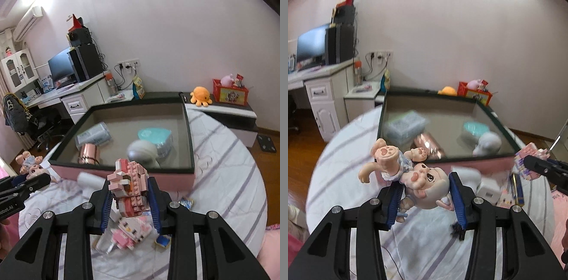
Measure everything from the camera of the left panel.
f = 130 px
d(the white cylinder near column 89, row 180, the spot at pixel column 238, row 154) (meters) ... 0.290
camera range to the spot at pixel column 163, row 243 (meters) ... 0.128
camera depth of the copper cup near column 88, row 154 (meters) ... 0.243
